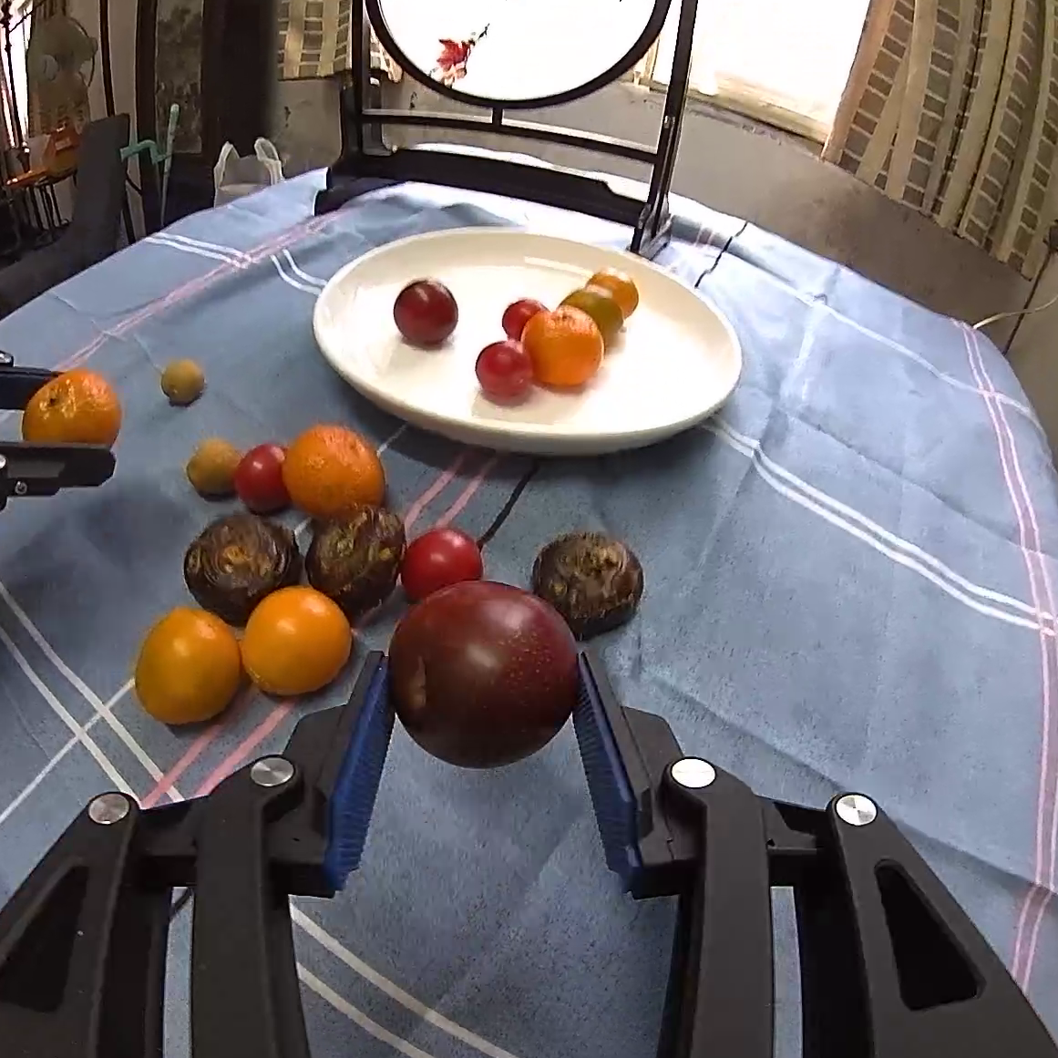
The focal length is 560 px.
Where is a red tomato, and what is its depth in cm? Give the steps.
Position in the image: (437, 559)
Edge pixels: (401, 574), (478, 546)
Size in pixels = √((478 − 401)² + (574 − 546)²) = 82 px
Physical size ≈ 3.0 cm
Distance from the camera = focal length × physical size ÷ size in pixels = 560 × 3.0 ÷ 82 = 20.5 cm
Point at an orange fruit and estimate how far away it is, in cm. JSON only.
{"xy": [296, 638], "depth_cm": 17.0}
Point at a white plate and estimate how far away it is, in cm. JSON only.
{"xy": [671, 371], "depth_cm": 31.9}
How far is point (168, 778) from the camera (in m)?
0.154
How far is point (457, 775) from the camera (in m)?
0.169
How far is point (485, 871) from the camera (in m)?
0.148
